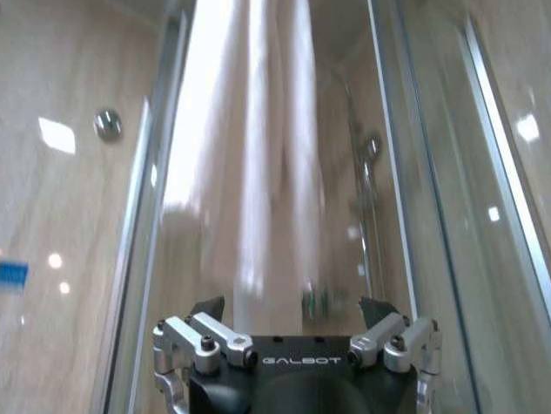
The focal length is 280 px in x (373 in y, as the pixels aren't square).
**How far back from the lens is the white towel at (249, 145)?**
36.3 cm

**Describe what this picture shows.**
A robot gripper labelled GALBOT faces a glass shower enclosure with beige walls, where a blurry white cloth hangs in front of the camera.

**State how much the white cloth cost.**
Can't tell its price from the photo.

